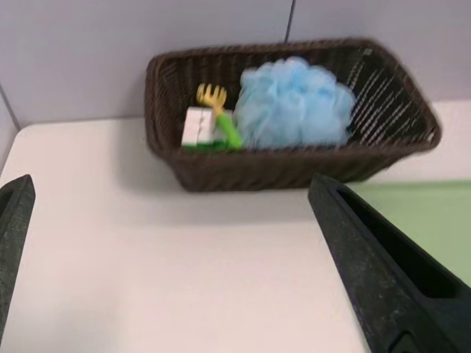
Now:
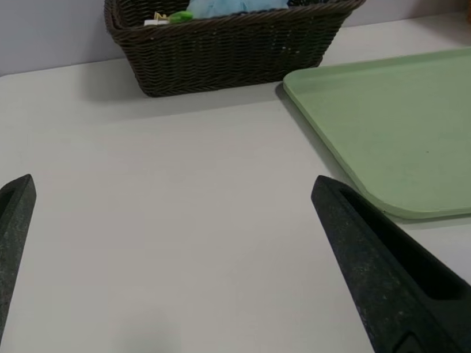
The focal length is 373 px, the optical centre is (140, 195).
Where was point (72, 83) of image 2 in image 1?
[106, 152]
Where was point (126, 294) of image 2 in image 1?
out of view
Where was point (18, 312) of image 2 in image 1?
out of view
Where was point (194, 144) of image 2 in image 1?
[228, 278]
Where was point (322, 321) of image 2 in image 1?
out of view
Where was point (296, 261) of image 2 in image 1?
out of view
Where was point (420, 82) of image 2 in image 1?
out of view
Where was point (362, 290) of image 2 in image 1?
on the gripper
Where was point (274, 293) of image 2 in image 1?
out of view
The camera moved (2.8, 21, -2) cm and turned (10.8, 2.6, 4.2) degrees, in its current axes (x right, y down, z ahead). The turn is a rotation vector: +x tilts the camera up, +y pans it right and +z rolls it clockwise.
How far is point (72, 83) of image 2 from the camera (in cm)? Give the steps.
Same point in image 1: (106, 152)
Lens distortion: small
Without the rotation = (106, 152) rotated by (-10.8, -2.6, -4.2) degrees = (88, 226)
Disparity in y = 226 - 83 = 143 px
Pixels from centre = 226 - 195 = 31 px
Depth = (focal length × move down - pixels from centre × move ahead) / disparity = (373 × 21 - 31 × (-2)) / 143 = (7833 - (-62)) / 143 = 7895 / 143 = 55.2 cm
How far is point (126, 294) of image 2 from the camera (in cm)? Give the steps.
Same point in image 1: out of view, so can't triangulate
Estimated depth ≈ 27.3 cm
